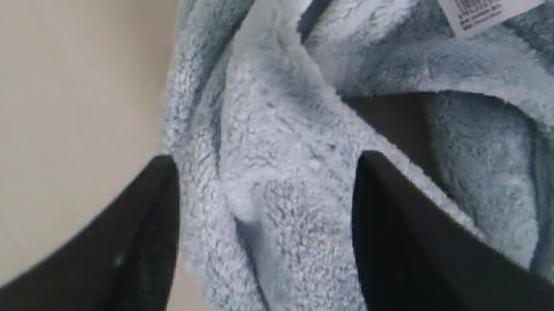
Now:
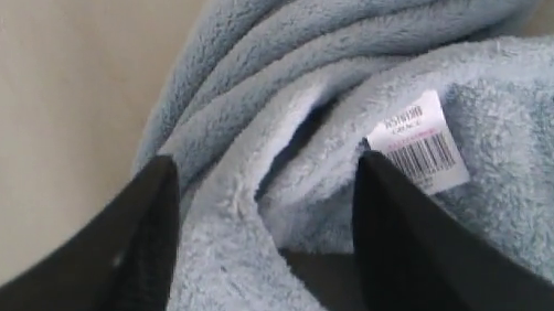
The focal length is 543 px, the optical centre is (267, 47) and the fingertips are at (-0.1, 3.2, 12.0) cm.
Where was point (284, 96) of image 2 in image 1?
out of view
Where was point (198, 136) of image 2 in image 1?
out of view
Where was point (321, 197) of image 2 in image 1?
[375, 38]
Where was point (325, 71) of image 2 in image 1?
out of view
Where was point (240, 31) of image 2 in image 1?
out of view
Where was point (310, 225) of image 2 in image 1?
[365, 69]
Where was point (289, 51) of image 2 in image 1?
out of view
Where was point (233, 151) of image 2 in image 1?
out of view
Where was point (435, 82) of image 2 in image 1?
out of view
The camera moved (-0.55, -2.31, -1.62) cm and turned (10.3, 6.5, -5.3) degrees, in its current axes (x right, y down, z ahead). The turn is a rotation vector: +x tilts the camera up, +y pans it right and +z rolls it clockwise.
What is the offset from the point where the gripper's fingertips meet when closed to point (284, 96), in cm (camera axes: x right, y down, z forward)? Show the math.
In image 1: out of view, so can't triangulate
Depth by eye ≈ 18.1 cm
Right of the camera = (x − centre x) × depth / focal length = (284 − 267) × 18.1 / 543 = 0.6 cm
Down from the camera = (y − centre y) × depth / focal length = (96 − 47) × 18.1 / 543 = 1.6 cm
Offset = (right, down, depth) − fingertips = (0.6, 1.6, 18.1) − (-0.1, 3.2, 12.0) = (0.7, -1.6, 6.1) cm
If I closed now, would that point be between the fingertips? no
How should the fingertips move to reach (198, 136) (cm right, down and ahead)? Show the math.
In image 1: out of view, so can't triangulate
Depth by eye ≈ 19.5 cm
Right of the camera = (x − centre x) × depth / focal length = (198 − 267) × 19.5 / 543 = -2.5 cm
Down from the camera = (y − centre y) × depth / focal length = (136 − 47) × 19.5 / 543 = 3.2 cm
Offset = (right, down, depth) − fingertips = (-2.5, 3.2, 19.5) − (-0.1, 3.2, 12.0) = (-2.4, 0.0, 7.5) cm
If I closed now, would that point be between the fingertips? no
